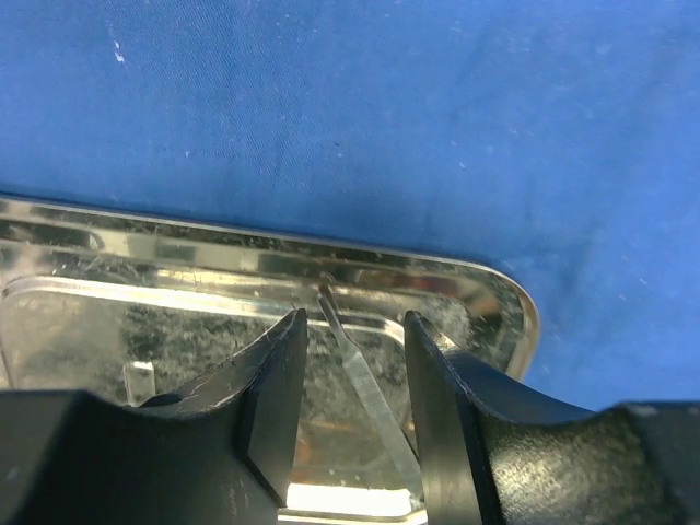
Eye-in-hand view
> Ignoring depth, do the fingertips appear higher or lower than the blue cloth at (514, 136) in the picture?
Lower.
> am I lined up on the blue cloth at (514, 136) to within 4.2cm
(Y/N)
N
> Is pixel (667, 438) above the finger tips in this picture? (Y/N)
N.
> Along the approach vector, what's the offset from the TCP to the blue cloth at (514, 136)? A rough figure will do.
3cm forward.
